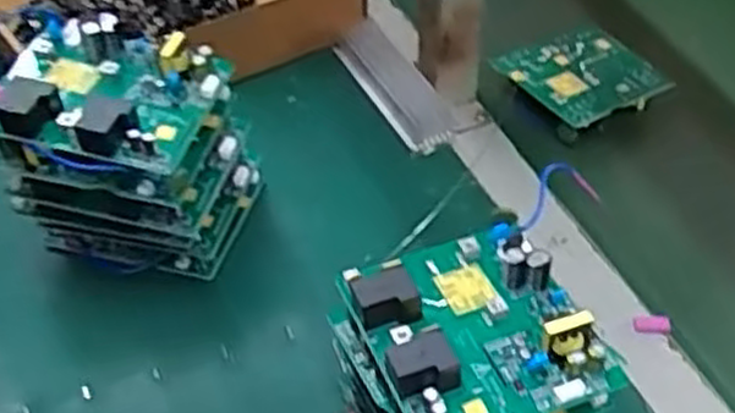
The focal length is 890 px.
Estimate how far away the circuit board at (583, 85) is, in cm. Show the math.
Edge pixels: (491, 61), (673, 85)
Real size ≈ 16.7 cm
Size in the image = √((673 − 491)² + (85 − 61)²) = 184 px
Depth = focal length × real size ÷ size in the image = 890 × 16.7 ÷ 184 = 80.8 cm
